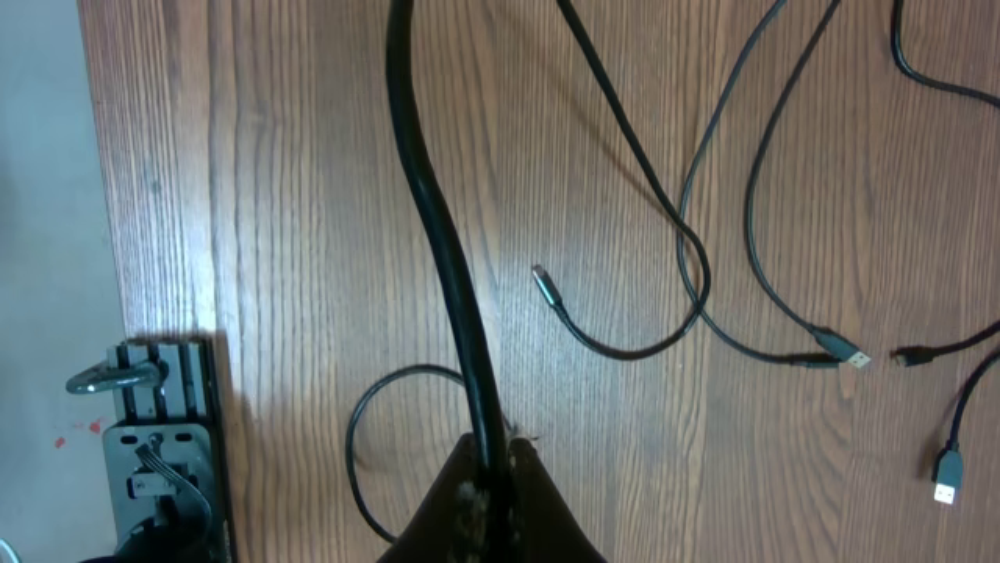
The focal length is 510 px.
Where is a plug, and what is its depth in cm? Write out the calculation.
Location: (949, 459)
Opposite edges: (947, 444), (947, 504)
Apparent size = 504 − 444 = 60 px
Real size ≈ 4.7 cm
Distance = focal length × real size / apparent size = 510 × 4.7 / 60 = 40.0 cm
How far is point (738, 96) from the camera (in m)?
0.361
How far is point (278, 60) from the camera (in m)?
0.335
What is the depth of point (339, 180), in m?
0.350
